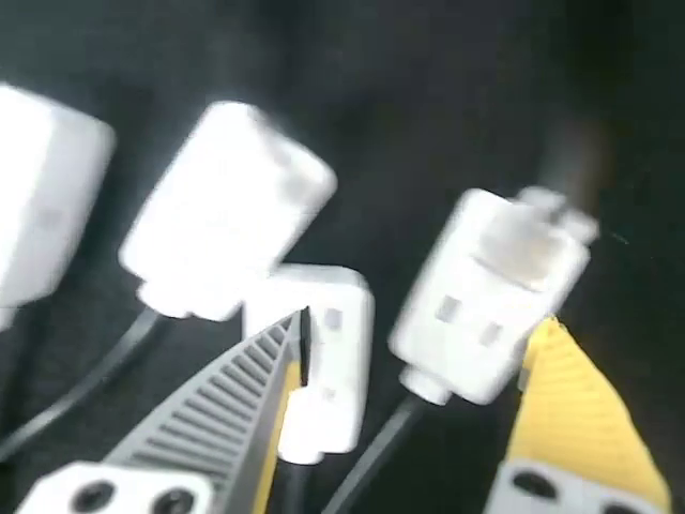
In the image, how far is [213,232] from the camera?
10.9 centimetres

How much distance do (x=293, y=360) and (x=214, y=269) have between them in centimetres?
2.8

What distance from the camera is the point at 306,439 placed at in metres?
0.135

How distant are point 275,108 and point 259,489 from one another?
0.271ft

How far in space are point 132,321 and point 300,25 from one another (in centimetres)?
8.5

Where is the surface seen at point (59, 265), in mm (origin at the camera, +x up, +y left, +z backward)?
(-4, 68, -122)

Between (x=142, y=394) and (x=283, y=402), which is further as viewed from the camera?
(x=142, y=394)

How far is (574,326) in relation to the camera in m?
0.139

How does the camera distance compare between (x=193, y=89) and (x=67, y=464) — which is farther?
(x=67, y=464)

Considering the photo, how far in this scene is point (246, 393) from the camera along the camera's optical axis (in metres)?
0.096

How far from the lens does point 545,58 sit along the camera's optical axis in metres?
0.119

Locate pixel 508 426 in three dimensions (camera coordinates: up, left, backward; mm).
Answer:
(-53, -53, -147)

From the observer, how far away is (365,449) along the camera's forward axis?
145 mm

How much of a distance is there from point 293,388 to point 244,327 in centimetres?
2.5

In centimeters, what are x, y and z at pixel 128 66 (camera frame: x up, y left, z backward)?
(4.2, 4.7, -11.3)

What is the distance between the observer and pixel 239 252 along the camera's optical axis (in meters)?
0.111

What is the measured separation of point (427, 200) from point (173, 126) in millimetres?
66

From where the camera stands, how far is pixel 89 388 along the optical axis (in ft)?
0.436

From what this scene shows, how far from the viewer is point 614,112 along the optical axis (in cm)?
12.4

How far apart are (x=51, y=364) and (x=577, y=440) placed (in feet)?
0.411

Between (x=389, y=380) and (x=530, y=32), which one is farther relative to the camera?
(x=389, y=380)
